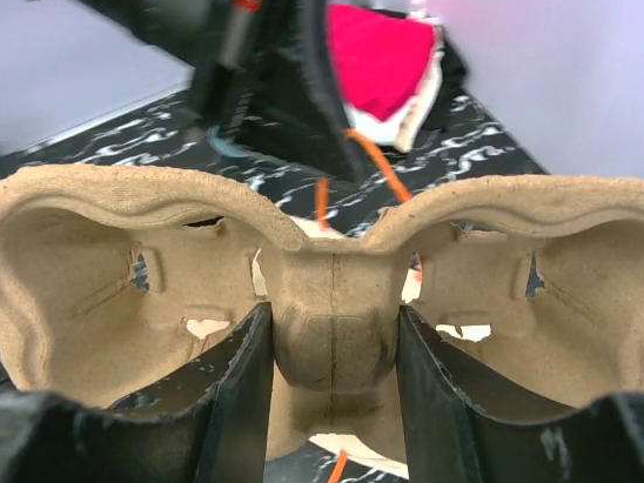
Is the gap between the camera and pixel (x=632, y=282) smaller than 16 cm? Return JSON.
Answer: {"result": true}
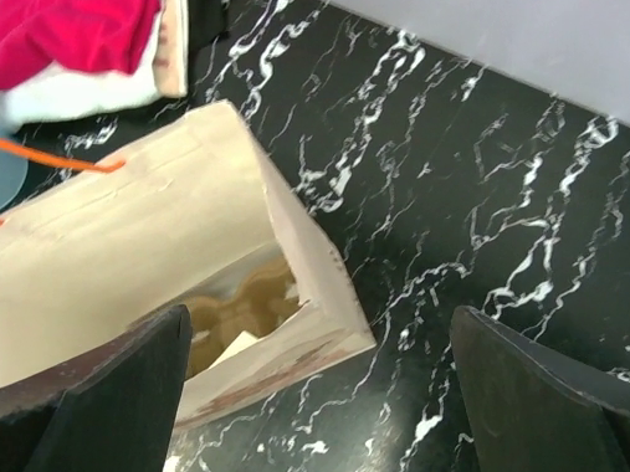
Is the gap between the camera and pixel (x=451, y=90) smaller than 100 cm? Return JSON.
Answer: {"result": true}
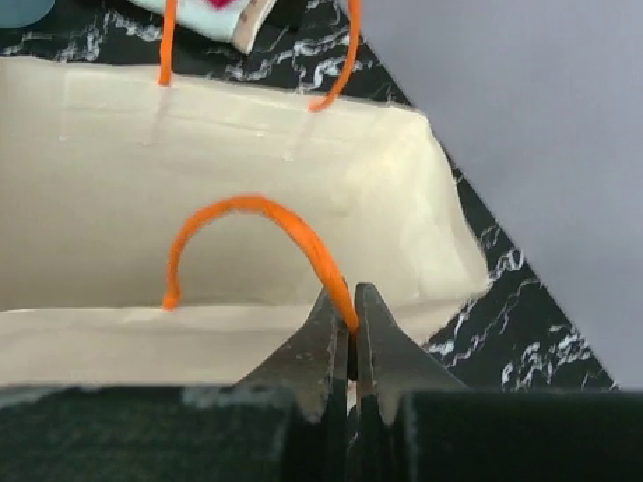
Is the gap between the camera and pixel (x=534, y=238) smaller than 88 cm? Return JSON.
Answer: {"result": true}
